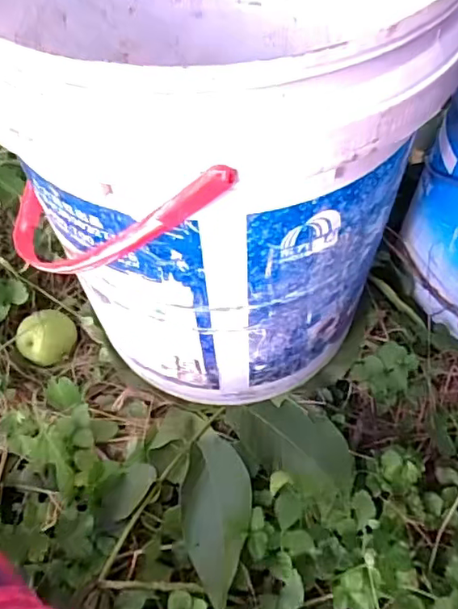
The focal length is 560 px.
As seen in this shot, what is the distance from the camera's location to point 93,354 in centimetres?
55.7

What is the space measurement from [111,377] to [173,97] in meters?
0.367

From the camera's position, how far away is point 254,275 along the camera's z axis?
0.341 metres

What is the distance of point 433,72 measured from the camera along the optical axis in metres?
0.250

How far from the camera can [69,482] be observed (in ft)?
1.529

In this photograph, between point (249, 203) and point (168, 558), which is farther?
point (168, 558)

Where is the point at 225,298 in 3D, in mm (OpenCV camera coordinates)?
(-2, -4, 362)

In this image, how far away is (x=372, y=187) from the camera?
0.318 meters

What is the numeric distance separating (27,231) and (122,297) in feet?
0.326

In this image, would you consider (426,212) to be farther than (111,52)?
Yes

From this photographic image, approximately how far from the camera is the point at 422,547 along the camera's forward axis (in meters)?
0.444

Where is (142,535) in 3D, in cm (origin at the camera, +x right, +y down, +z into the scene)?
(-6.9, 18.1, 46.7)

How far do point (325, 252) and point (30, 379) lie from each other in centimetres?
33.9

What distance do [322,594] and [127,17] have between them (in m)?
0.489

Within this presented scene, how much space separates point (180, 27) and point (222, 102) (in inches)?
12.05

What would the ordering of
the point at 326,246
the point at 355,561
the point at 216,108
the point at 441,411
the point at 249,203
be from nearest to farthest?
the point at 216,108
the point at 249,203
the point at 326,246
the point at 355,561
the point at 441,411

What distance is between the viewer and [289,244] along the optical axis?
1.051 feet

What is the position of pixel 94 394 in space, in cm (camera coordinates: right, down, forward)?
(-12.5, 8.2, 53.1)

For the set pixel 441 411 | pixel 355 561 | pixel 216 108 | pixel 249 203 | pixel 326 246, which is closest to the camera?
pixel 216 108

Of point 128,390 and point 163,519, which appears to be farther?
point 128,390

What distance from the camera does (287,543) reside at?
0.438 m

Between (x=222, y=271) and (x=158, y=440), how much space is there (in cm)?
20.8

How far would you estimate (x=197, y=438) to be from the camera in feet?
1.648
